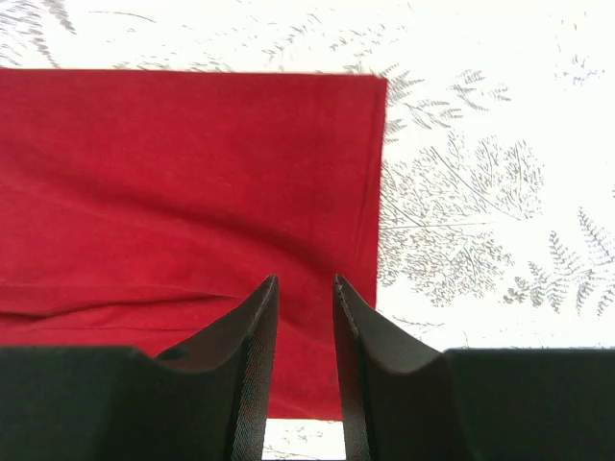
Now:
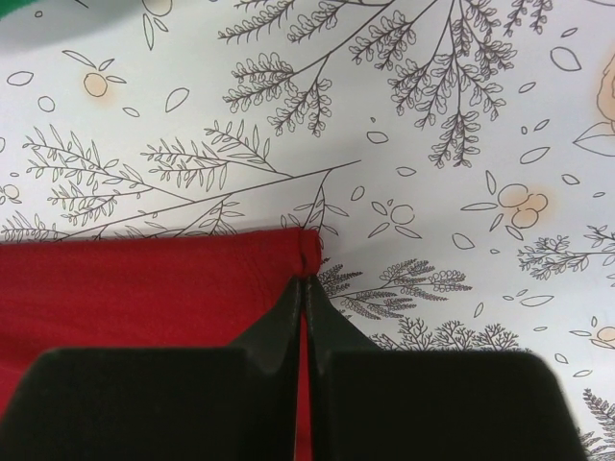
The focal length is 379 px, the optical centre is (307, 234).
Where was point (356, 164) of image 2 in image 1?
out of view
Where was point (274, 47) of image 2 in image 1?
out of view
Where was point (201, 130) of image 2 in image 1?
out of view
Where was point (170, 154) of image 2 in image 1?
out of view
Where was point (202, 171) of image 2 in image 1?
out of view
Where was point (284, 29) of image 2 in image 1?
out of view
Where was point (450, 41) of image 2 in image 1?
out of view
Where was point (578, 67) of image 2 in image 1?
out of view
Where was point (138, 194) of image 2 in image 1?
out of view
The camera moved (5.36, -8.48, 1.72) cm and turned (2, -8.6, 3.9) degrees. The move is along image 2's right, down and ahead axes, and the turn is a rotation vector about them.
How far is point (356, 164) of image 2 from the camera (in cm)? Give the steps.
In image 1: out of view, so can't triangulate
Depth ≈ 13.0 cm
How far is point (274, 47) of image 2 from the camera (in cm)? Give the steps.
In image 1: out of view, so can't triangulate
Depth ≈ 11.7 cm
